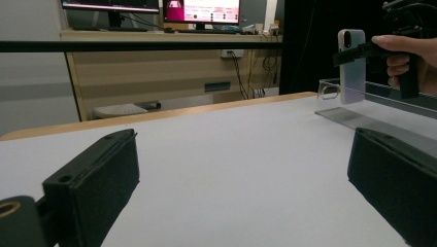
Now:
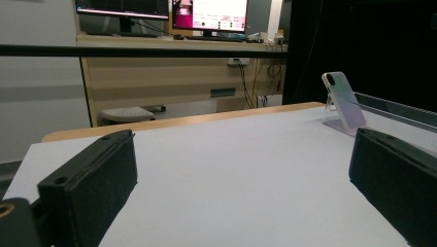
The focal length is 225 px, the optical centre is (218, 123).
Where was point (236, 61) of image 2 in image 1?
[230, 53]
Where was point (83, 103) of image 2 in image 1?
[72, 101]
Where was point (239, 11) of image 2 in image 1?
[232, 2]
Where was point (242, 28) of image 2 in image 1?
[236, 19]
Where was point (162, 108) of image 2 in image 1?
[157, 105]
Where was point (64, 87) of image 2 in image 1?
[50, 86]
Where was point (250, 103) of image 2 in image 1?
[246, 96]
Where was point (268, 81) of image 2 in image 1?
[264, 74]
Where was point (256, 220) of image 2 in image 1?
[229, 228]
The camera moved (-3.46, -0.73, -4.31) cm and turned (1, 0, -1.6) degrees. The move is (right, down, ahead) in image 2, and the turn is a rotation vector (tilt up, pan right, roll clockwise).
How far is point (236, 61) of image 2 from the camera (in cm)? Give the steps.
Same point in image 1: (230, 53)
Lens distortion: small
Corrected for the turn = (230, 53) rotated by (-1, 0, 1.6) degrees = (232, 58)
Parallax in x = 232 - 236 = -4 px, too small to triangulate
Estimated depth ≈ 164.7 cm
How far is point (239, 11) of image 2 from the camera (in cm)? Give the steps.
Same point in image 1: (232, 2)
Lens distortion: small
Corrected for the turn = (232, 2) rotated by (-1, 0, 1.6) degrees = (235, 7)
Parallax in x = 235 - 239 = -4 px, too small to triangulate
Estimated depth ≈ 181.9 cm
